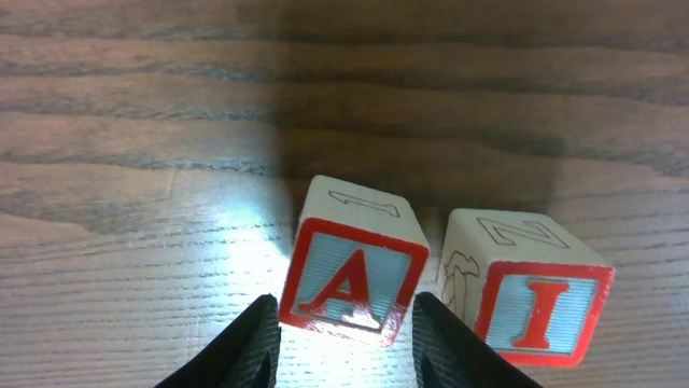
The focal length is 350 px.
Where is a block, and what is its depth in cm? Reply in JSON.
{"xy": [360, 254], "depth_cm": 7.9}
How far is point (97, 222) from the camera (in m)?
0.109
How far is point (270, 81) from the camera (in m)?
0.095
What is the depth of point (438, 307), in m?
0.084
